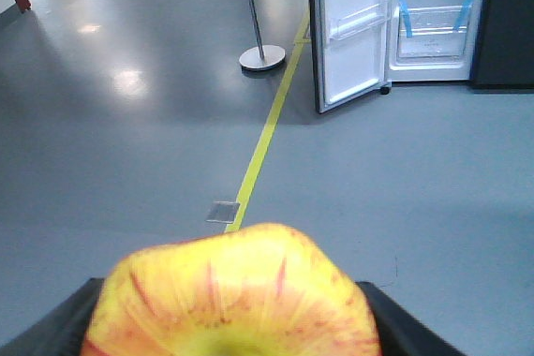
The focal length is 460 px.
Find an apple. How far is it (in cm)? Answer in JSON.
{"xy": [230, 334], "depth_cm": 9.1}
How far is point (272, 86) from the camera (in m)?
2.498
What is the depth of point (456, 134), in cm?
193.0
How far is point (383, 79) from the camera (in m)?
2.183
